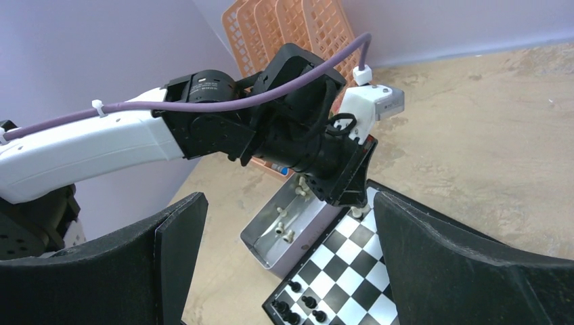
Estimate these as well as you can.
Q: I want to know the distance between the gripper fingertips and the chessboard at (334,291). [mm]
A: 334 mm
